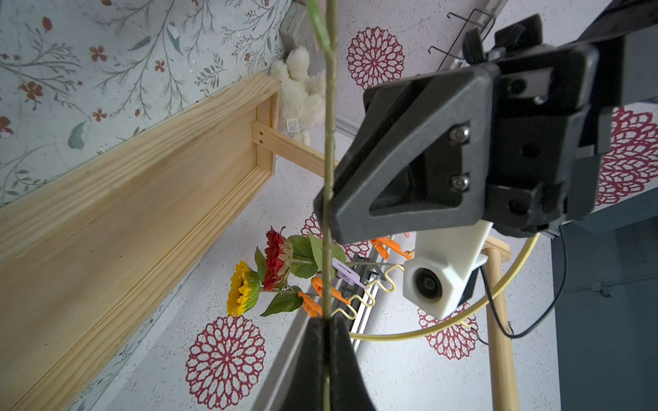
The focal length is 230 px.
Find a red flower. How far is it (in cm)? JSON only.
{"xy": [97, 52], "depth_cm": 21.3}
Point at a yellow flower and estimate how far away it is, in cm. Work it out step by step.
Position in the image: (245, 284)
Edges: (231, 287), (259, 293)
Span in pixels = sqrt((259 - 231)^2 + (293 - 287)^2) = 29 px
Physical span: about 5.5 cm
Distance = focal length * physical span / span in pixels = 230 * 5.5 / 29 = 43.6 cm
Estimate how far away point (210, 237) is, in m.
0.477
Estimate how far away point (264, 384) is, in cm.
53.5
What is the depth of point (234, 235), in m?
0.666
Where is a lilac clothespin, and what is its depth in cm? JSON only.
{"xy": [345, 273], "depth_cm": 43.1}
